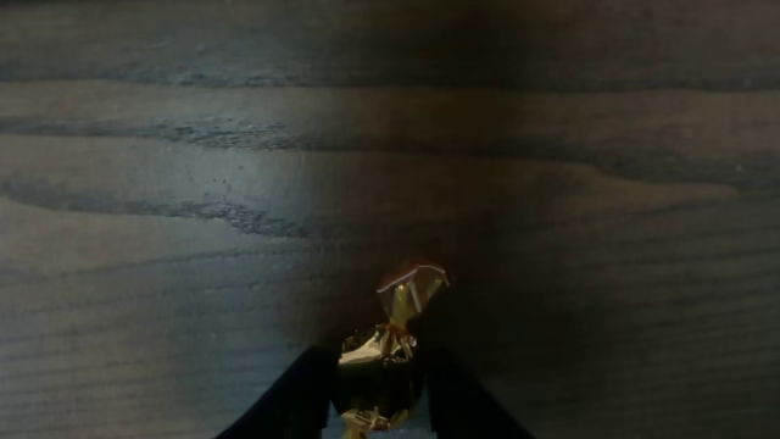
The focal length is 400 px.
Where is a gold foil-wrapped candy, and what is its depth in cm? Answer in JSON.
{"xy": [380, 373], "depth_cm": 8.7}
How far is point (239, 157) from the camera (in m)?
0.091
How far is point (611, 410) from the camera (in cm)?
10.6
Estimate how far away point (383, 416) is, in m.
0.087
